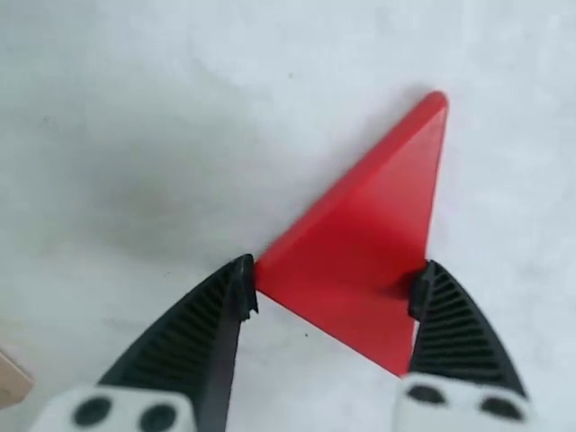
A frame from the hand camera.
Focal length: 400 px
Tell me how far into the scene the surface at (x=343, y=31) sits, measured from the camera.
Depth: 88 mm.
Which lies at the greater depth: the surface at (x=552, y=121) or the surface at (x=482, y=260)?
The surface at (x=482, y=260).
How far back from the lens is the red triangle seen at (x=369, y=238)?
It's 109 mm away.
The surface at (x=347, y=162) and the red triangle seen at (x=369, y=238): distance?
Close to 21 mm.
Which is nearest the camera out of the surface at (x=62, y=361) and the surface at (x=345, y=135)?
The surface at (x=345, y=135), I think.
Straight-line distance, the surface at (x=343, y=31) to the surface at (x=345, y=135)?
23 mm
camera to the surface at (x=228, y=74) distance pls
Around 93 mm.
